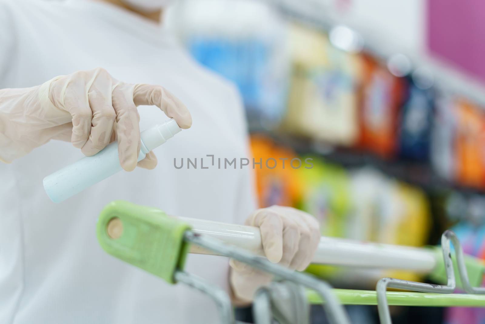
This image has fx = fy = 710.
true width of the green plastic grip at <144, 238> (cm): 4.8
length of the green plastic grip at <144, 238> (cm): 7.6
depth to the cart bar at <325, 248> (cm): 76.3
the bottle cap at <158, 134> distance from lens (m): 0.665
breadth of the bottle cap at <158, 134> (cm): 1.8
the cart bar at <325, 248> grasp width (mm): 28
